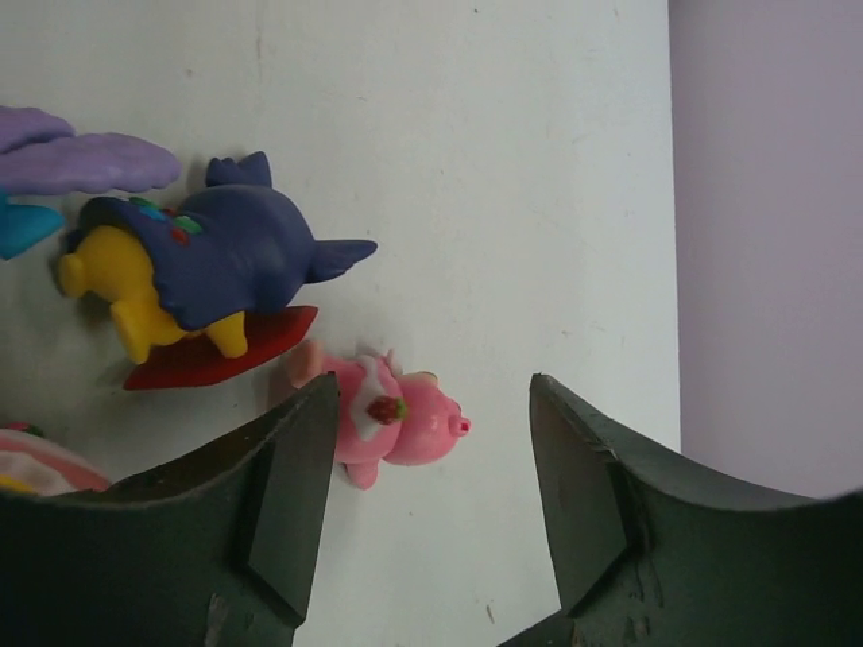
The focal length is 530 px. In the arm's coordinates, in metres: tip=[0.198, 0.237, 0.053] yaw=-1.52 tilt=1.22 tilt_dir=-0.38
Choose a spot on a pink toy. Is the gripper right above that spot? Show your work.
Pink toy: at (391, 415)
Where the gripper would land: (387, 387)
Offset right in the image ≈ -0.001 m
Offset up in the image ≈ -0.008 m
Image right, in the arm's axes = (cos(yaw), sin(yaw)) = (cos(-1.52), sin(-1.52)) = (0.051, -0.999)
Image up, in the arm's axes = (-sin(yaw), cos(yaw)) = (0.999, 0.051)
Move = offset right · image right + offset up · image up = -0.001 · (0.051, -0.999) + (-0.008) · (0.999, 0.051) = (-0.008, 0.001) m
Target = tip + move = (0.198, 0.237) + (-0.008, 0.001) = (0.190, 0.238) m
Distance to move = √((-0.008)² + 0.001²) = 0.008 m
Lined up (within 0.02 m)? 0.008 < 0.02, so yes
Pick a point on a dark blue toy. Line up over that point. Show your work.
Dark blue toy: at (216, 276)
Where the gripper would land: (387, 387)
Offset right in the image ≈ -0.060 m
Offset up in the image ≈ 0.023 m
Image right, in the arm's axes = (cos(yaw), sin(yaw)) = (cos(-1.52), sin(-1.52)) = (0.051, -0.999)
Image up, in the arm's axes = (-sin(yaw), cos(yaw)) = (0.999, 0.051)
Move = offset right · image right + offset up · image up = -0.060 · (0.051, -0.999) + 0.023 · (0.999, 0.051) = (0.020, 0.061) m
Target = tip + move = (0.198, 0.237) + (0.020, 0.061) = (0.218, 0.298) m
Distance to move = √(0.020² + 0.061²) = 0.064 m
Lined up before moving (within 0.02 m)? 0.064 ≥ 0.02, so no
